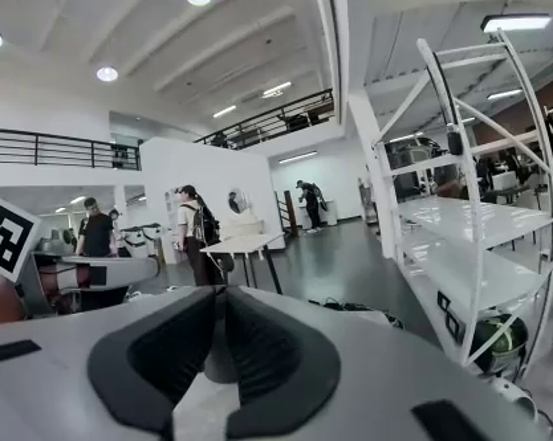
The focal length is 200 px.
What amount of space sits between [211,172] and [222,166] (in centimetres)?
30.1

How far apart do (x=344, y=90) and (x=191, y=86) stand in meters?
6.060

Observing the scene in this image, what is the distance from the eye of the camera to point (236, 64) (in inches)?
215.92

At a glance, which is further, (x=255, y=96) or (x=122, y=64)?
(x=255, y=96)

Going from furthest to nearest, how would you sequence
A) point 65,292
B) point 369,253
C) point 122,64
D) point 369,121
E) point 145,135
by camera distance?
point 145,135, point 122,64, point 369,253, point 369,121, point 65,292

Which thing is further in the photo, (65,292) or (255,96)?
(255,96)

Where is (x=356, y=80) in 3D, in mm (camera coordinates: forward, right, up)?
(2123, 1072, 1650)

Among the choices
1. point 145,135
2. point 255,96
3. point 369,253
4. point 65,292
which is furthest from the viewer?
point 255,96

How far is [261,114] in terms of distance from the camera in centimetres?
537.1

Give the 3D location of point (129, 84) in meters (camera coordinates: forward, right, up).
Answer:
(4.440, -4.683, 4.502)

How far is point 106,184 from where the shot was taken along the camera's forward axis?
12.682ft

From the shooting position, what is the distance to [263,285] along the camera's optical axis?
8.693 feet

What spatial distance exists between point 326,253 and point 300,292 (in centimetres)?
143.7

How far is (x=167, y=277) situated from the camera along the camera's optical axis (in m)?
3.434

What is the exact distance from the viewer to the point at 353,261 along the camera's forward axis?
2.987 metres

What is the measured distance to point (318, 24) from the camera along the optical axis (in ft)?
11.886

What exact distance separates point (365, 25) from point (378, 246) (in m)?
3.081

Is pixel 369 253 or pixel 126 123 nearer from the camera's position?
pixel 369 253

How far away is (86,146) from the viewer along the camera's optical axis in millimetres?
3376

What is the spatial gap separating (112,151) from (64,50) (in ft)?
10.922

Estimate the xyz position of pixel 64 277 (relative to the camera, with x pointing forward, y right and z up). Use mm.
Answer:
(123, -193, -66)

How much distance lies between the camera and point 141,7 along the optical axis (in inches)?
90.32

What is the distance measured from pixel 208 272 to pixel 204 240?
1.362 feet
